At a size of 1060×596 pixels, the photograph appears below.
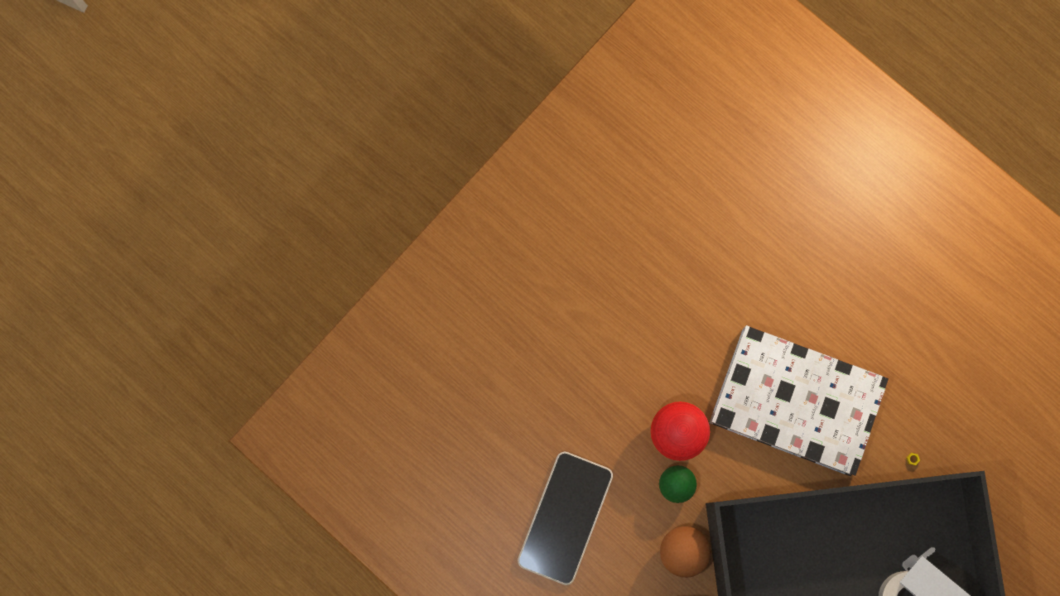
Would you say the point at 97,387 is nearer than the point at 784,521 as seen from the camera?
No

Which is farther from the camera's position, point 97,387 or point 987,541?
point 97,387

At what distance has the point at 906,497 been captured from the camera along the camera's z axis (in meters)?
1.57

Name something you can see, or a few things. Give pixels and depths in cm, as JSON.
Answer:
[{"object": "ball", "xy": [677, 484], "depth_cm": 153.7}]

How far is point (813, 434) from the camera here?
1565 millimetres

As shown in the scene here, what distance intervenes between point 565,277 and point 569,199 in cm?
9.5

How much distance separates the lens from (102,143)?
2325mm

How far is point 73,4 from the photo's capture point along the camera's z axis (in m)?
2.33

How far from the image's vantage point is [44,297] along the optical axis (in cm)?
228.3

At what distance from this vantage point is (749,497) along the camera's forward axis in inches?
62.10

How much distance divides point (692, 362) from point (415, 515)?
14.45 inches

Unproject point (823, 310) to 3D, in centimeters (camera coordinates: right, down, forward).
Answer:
(34.5, 1.4, 161.2)

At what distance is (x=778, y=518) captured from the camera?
157.1 cm

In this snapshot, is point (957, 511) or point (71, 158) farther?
point (71, 158)

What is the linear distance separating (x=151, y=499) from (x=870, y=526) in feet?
3.96

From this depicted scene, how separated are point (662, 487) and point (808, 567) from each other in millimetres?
192

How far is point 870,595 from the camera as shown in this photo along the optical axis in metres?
1.56

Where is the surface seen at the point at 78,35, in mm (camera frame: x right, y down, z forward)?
(-775, -451, 2355)
